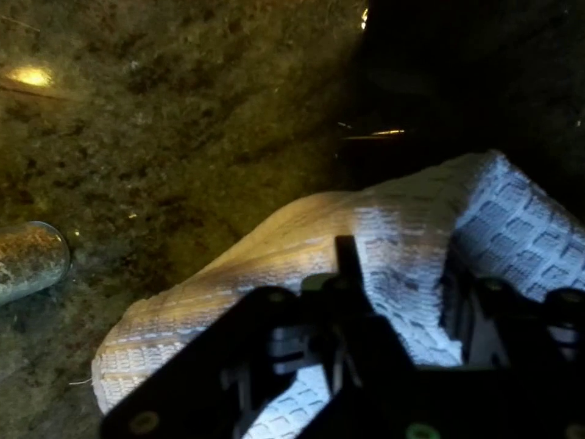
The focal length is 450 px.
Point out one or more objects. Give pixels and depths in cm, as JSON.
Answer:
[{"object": "cloth", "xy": [395, 244], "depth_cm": 15.2}]

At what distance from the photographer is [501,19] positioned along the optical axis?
23.4 centimetres

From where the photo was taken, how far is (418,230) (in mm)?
148

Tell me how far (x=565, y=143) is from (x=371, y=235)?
15.1 centimetres

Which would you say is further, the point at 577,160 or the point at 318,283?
the point at 577,160

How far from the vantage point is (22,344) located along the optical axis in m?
0.31

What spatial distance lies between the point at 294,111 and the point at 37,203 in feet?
0.57

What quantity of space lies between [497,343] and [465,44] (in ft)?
0.64

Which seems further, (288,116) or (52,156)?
(52,156)

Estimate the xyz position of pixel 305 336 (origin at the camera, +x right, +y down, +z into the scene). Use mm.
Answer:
(4, 31, 119)

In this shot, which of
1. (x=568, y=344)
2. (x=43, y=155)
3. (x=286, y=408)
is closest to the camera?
(x=568, y=344)

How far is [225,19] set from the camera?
0.839 feet

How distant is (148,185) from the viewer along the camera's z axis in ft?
0.91

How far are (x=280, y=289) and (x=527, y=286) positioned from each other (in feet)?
0.33

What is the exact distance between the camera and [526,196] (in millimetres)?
167

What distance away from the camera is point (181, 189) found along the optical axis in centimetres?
27.4

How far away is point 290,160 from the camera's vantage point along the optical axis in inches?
10.29

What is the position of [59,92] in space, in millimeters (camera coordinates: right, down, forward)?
(-142, -77, 278)
